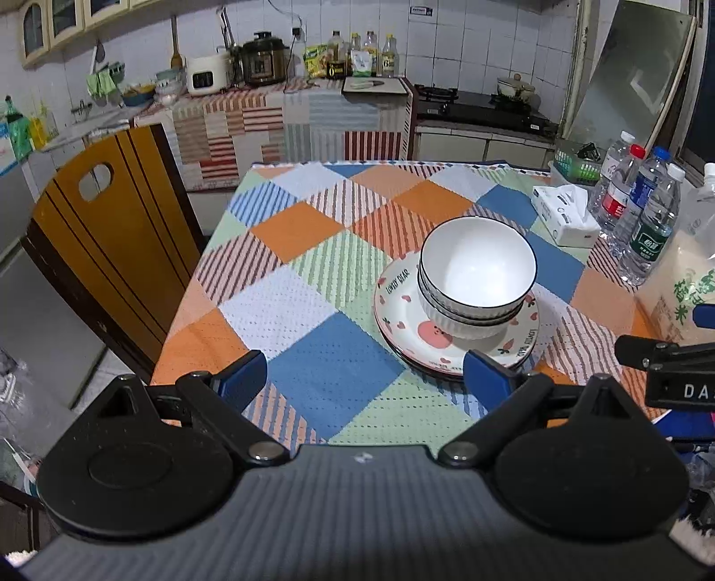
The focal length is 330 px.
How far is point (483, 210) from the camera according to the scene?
1.967 feet

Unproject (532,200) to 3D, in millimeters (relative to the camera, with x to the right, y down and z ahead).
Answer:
(350, -155, 607)

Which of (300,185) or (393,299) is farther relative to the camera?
(300,185)

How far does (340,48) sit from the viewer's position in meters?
1.380

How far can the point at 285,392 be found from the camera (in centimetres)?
33.7

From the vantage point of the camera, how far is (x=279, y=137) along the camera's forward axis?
4.461 ft

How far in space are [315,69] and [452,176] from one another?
1218 mm

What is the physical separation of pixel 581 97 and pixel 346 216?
1207 millimetres

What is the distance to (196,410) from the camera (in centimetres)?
7.3

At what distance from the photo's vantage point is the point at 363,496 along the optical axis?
0.048 m

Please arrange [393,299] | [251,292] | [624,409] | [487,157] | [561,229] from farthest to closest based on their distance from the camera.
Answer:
[487,157], [561,229], [251,292], [393,299], [624,409]

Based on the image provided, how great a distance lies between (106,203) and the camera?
18.56 inches

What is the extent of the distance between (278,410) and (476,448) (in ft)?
0.988

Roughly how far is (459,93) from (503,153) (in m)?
0.431

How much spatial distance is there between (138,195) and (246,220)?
0.253 metres

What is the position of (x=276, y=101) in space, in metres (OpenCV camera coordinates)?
(-0.359, -0.741, 1.243)

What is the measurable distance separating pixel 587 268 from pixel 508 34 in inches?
63.44

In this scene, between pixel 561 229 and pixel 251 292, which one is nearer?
pixel 251 292

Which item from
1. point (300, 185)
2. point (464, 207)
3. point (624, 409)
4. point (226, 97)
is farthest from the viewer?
point (226, 97)

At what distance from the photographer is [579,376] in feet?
1.108

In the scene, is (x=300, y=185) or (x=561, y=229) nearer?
(x=561, y=229)

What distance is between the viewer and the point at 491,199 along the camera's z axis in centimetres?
62.7

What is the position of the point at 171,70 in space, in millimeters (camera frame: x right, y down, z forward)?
(-1023, -1111, 1328)
